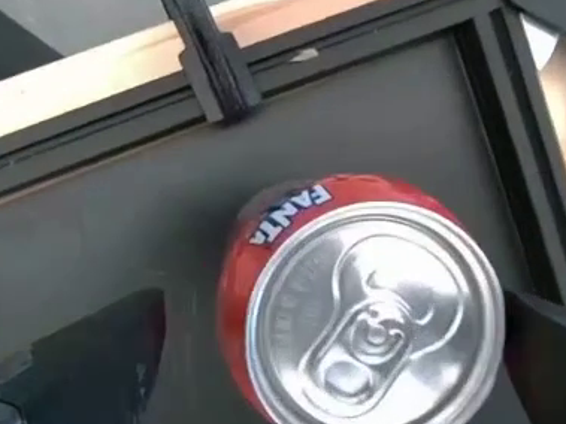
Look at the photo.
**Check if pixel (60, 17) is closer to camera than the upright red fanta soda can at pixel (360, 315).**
No.

